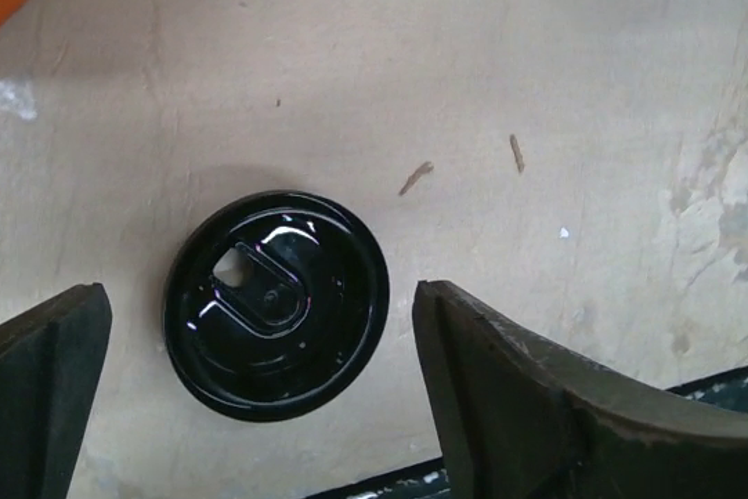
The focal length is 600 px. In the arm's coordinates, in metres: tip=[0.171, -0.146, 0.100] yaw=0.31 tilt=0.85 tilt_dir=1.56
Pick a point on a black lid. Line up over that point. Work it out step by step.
Black lid: pixel (271, 339)
Going straight down, the gripper lands at: (203, 253)
Error right in the image: about 0.029 m
Error up in the image: about -0.037 m
Image right, in the arm's axes = (cos(yaw), sin(yaw)) = (cos(0.31), sin(0.31)) = (0.952, 0.305)
Image up, in the arm's axes = (-sin(yaw), cos(yaw)) = (-0.305, 0.952)
Move = error right * image right + error up * image up = 0.029 * (0.952, 0.305) + (-0.037) * (-0.305, 0.952) = (0.039, -0.026) m
Target = tip + move = (0.171, -0.146) + (0.039, -0.026) = (0.210, -0.172) m
Length of the move = sqrt(0.039^2 + (-0.026)^2) = 0.047 m
Lined up to begin with (within 0.02 m)? 0.047 >= 0.02, so no
